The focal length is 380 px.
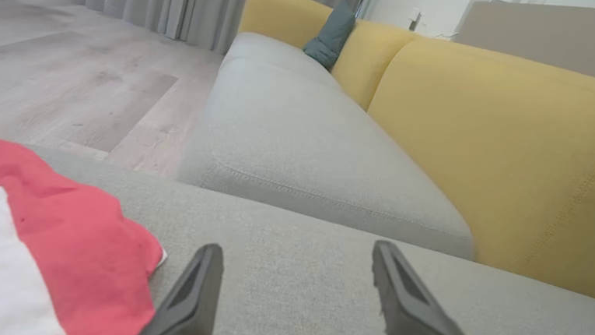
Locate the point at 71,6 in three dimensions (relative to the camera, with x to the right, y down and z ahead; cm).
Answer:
(-181.3, -128.7, 319.1)

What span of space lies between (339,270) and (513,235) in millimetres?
509

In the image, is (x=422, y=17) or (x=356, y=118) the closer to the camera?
(x=356, y=118)

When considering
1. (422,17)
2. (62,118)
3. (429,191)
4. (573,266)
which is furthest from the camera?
(422,17)

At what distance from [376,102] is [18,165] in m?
1.459

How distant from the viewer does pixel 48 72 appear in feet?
5.420

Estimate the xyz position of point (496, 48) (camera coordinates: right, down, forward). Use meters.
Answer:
(0.755, -0.447, 1.509)

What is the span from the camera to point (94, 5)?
3378 mm

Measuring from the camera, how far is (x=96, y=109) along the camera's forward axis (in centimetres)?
148.0

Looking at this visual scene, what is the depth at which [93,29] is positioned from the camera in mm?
2730

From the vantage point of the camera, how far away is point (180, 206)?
368 mm

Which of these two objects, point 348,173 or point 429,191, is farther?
point 429,191

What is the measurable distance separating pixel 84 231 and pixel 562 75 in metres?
0.912

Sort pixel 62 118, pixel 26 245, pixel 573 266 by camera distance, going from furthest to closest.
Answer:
1. pixel 62 118
2. pixel 573 266
3. pixel 26 245

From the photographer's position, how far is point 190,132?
1618 millimetres

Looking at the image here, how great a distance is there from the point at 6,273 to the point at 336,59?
2.351m

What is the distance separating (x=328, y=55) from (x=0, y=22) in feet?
5.888

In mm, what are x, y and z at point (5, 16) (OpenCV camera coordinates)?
(-1655, -853, 2212)

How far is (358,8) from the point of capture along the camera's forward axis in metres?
3.627

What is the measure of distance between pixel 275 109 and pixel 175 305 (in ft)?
2.695

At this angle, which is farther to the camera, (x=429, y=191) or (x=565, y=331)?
(x=429, y=191)

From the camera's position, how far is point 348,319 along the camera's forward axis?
0.929 ft

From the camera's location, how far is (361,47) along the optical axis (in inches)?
79.79
